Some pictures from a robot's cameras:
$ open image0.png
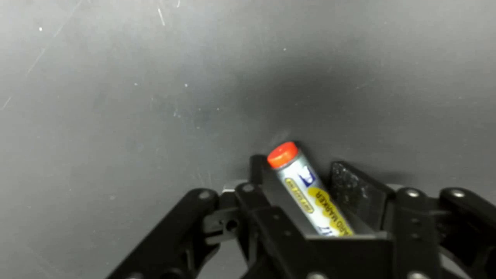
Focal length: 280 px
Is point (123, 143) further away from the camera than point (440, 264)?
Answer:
Yep.
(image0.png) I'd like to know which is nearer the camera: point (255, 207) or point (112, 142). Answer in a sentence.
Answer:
Point (255, 207) is closest.
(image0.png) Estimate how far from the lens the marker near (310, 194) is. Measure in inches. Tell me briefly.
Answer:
Looks like 6.0 inches.
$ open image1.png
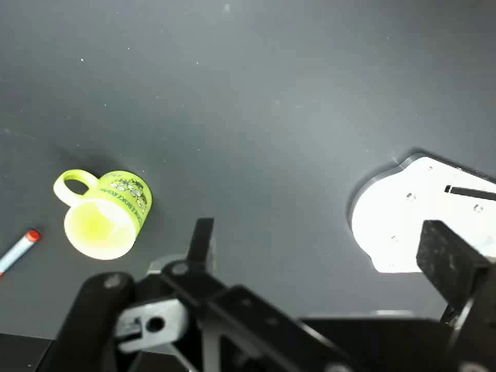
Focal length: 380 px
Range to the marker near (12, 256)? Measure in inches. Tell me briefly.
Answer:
22.6 inches from the camera.
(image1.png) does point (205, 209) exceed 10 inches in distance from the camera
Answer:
Yep.
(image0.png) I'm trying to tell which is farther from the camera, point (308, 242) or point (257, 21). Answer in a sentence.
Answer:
Point (257, 21), it's more distant.
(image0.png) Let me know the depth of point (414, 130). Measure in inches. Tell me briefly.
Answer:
5.8 inches from the camera.
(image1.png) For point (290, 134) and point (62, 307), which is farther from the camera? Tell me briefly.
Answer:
Probably point (62, 307).
